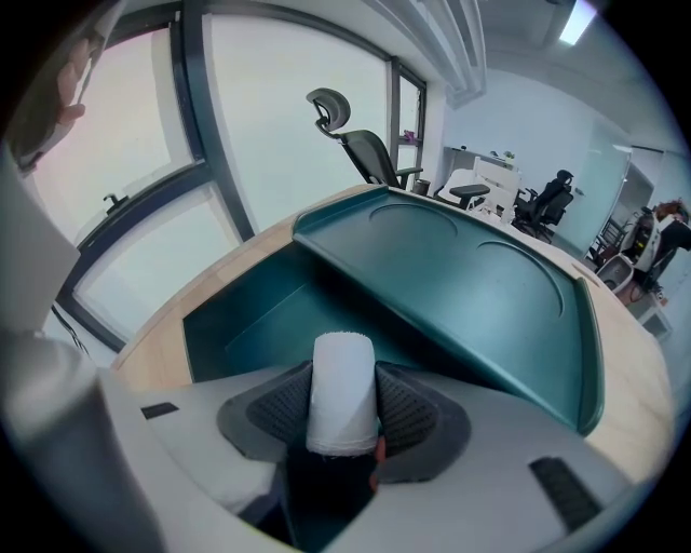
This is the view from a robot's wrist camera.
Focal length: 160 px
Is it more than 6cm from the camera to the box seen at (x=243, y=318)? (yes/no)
Yes.
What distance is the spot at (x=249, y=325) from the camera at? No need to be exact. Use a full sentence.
Seen from the camera, the spot at (x=249, y=325) lies at a depth of 14cm.
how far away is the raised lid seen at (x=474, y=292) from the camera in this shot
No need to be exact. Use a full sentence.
Looking through the camera, the raised lid seen at (x=474, y=292) is about 8cm away.
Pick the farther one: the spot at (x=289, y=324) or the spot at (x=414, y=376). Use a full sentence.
From the camera's viewpoint, the farther of the spot at (x=289, y=324) and the spot at (x=414, y=376) is the spot at (x=289, y=324).
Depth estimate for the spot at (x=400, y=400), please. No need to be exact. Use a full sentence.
The estimated depth of the spot at (x=400, y=400) from the camera is 7cm.
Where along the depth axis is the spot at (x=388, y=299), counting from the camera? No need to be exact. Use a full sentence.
Along the camera's viewing axis, the spot at (x=388, y=299) is 9cm out.
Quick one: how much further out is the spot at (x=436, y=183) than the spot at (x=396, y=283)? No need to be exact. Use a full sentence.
With the spot at (x=396, y=283) set to zero depth, the spot at (x=436, y=183) sits at 207cm.
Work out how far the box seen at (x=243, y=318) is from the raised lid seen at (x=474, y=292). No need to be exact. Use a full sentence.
The box seen at (x=243, y=318) and the raised lid seen at (x=474, y=292) are 18cm apart.
